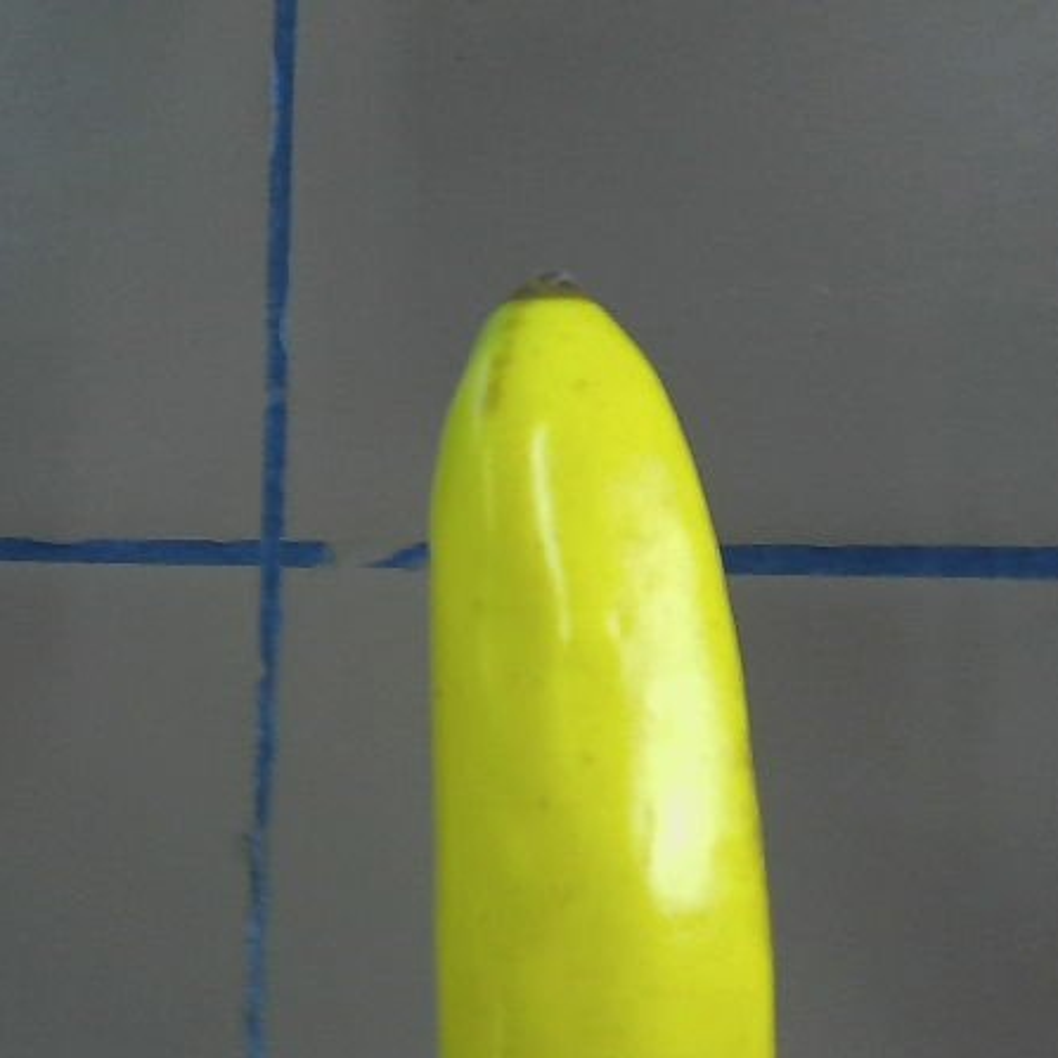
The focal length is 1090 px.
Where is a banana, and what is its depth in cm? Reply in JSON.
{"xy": [600, 874], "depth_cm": 11.2}
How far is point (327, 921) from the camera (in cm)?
40.6
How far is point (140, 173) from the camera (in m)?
0.452
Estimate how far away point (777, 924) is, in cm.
35.6
